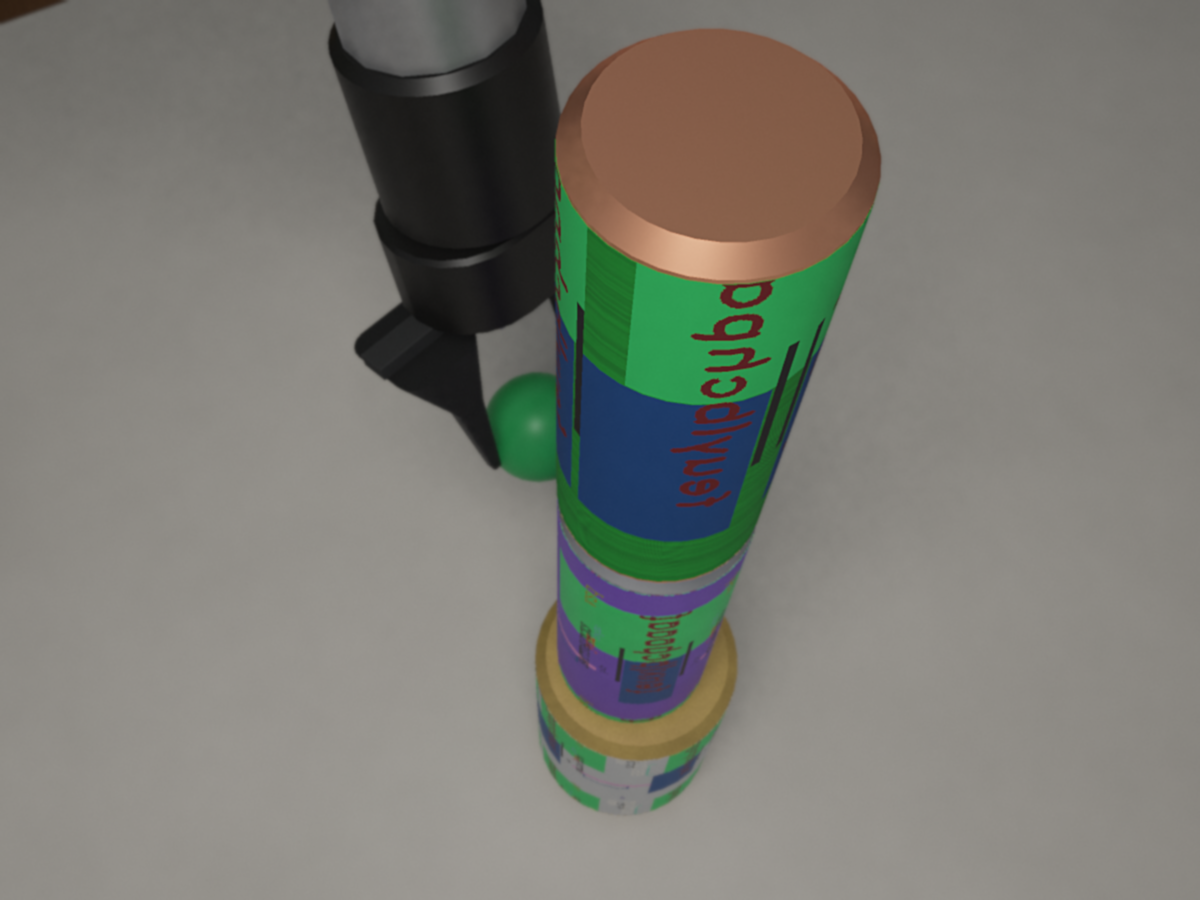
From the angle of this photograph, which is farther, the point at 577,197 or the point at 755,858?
the point at 755,858

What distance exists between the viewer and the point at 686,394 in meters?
0.209

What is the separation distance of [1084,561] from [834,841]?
0.613ft

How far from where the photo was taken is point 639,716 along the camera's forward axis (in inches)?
15.77

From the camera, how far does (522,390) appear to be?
1.447 ft

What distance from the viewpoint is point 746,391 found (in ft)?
0.690

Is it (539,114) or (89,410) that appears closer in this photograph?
(539,114)

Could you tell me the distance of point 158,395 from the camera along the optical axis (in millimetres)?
594

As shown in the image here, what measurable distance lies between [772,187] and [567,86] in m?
0.549

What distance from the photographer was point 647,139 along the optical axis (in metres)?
0.186

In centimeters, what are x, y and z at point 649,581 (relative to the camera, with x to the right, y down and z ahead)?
(1.2, 3.2, 29.0)

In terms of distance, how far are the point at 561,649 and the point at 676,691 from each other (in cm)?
4.0

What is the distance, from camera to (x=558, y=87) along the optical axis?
700 millimetres

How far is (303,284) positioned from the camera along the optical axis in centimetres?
62.8

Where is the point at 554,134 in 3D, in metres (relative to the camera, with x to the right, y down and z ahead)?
(-0.013, -0.088, 0.328)

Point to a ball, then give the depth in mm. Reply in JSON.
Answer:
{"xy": [526, 426], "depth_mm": 436}

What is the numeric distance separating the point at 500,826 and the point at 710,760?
3.76 inches

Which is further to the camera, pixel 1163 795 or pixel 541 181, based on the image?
pixel 1163 795
